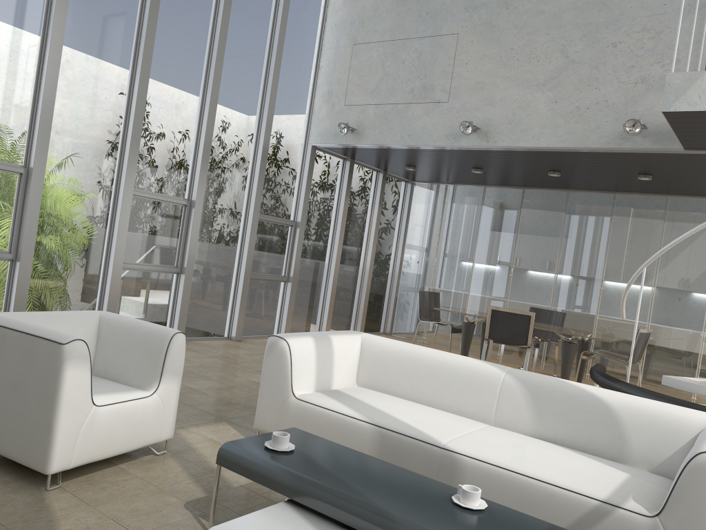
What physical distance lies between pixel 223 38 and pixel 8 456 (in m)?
5.33

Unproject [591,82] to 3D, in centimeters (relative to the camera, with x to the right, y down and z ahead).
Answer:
(244, -186, 625)

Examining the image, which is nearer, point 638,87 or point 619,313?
point 638,87

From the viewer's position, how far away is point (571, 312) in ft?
29.2

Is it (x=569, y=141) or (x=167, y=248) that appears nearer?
(x=569, y=141)

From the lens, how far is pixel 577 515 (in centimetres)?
269

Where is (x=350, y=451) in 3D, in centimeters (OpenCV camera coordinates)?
(-1, 83, 273)

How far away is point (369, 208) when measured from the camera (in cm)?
987

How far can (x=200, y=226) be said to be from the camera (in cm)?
714

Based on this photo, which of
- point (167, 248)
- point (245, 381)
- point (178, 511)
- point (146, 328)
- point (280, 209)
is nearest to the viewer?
point (178, 511)

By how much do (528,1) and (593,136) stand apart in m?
1.74

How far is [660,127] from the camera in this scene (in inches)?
230

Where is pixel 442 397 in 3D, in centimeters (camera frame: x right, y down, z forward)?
(56, 84, 387)

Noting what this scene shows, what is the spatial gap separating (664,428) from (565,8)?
16.0ft

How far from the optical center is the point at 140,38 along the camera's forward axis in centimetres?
617

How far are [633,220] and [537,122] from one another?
2877 millimetres

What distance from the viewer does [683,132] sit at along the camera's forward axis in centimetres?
517

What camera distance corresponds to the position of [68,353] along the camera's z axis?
2750 mm

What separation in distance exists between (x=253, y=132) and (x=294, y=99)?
887 mm

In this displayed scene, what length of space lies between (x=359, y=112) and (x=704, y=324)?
5.23 metres

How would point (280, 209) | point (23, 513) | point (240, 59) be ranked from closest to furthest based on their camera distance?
point (23, 513) < point (240, 59) < point (280, 209)

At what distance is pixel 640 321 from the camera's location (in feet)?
27.4

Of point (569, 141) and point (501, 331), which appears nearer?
point (569, 141)
